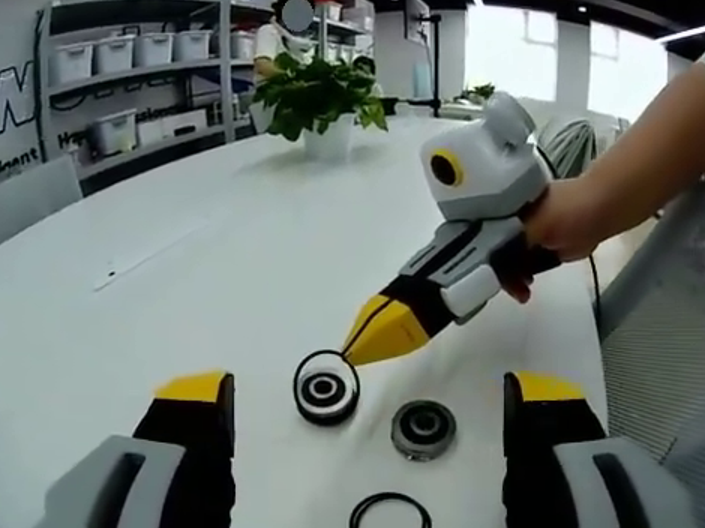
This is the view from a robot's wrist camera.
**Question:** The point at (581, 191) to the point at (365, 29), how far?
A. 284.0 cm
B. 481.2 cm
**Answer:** B

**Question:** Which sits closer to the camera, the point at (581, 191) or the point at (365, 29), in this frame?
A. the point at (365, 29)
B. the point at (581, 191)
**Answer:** B

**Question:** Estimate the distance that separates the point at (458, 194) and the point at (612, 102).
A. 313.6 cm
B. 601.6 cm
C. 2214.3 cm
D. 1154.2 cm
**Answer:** B

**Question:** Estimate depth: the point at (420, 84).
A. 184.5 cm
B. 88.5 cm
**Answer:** A

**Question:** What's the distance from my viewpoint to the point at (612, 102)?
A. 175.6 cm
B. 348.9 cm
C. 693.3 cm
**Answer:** B

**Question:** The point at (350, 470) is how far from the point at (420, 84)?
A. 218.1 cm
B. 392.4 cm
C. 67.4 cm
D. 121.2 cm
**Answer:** A

